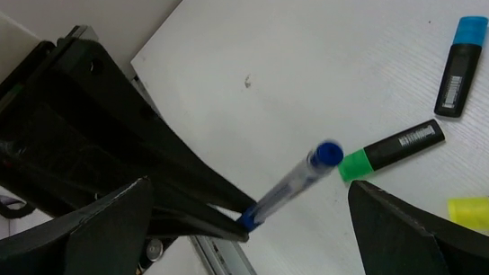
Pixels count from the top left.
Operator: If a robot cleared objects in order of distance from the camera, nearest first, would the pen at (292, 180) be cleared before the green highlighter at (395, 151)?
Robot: yes
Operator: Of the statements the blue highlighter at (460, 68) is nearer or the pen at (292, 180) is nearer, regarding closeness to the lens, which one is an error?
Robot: the blue highlighter is nearer
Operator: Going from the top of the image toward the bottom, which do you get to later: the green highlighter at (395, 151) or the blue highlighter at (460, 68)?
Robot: the green highlighter
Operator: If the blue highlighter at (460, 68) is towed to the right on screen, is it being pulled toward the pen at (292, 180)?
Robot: no
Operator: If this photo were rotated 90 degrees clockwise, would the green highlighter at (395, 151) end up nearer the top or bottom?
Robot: bottom
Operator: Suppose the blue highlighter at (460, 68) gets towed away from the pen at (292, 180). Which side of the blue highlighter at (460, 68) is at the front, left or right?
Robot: right
